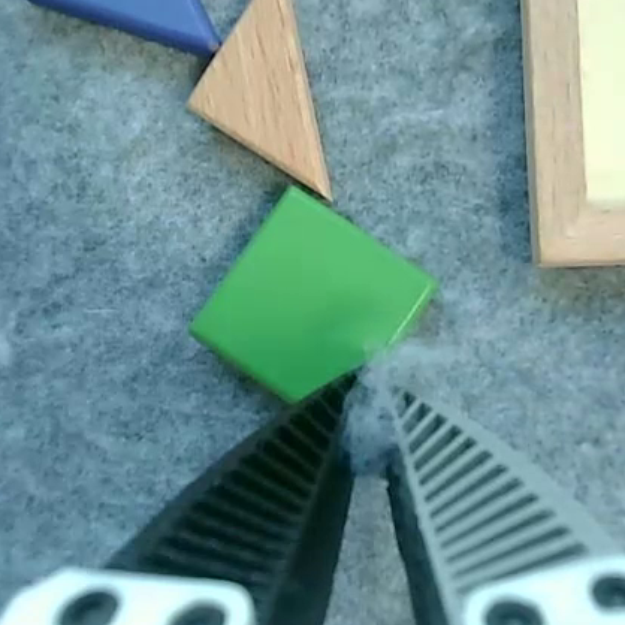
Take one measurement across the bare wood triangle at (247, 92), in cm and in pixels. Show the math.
Actual size ≈ 2.4 cm
Edges: (188, 105), (307, 80)
Size in the image = √((307 − 188)² + (105 − 80)²) = 122 px
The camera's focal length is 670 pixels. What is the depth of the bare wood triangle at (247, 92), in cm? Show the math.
Depth = focal length × actual size / size in the image = 670 × 2.4 / 122 = 13.2 cm
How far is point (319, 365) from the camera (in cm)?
12.8
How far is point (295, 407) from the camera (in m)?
0.11
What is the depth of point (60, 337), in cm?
14.1
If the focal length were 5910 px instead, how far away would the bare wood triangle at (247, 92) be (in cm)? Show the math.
Depth = focal length × actual size / size in the image = 5910 × 2.4 / 122 = 116.3 cm
